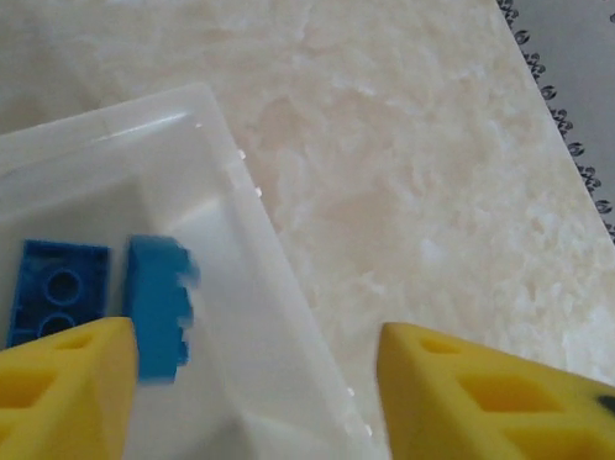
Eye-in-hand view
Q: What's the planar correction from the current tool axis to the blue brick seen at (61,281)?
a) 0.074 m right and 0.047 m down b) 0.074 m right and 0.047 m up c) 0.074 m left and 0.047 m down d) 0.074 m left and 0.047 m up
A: c) 0.074 m left and 0.047 m down
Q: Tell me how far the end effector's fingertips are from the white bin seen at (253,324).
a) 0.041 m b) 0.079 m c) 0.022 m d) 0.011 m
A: b) 0.079 m
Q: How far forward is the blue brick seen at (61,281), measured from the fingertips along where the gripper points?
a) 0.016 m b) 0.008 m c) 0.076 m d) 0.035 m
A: c) 0.076 m
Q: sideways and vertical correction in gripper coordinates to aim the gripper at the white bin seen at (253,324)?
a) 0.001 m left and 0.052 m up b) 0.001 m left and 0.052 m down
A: b) 0.001 m left and 0.052 m down
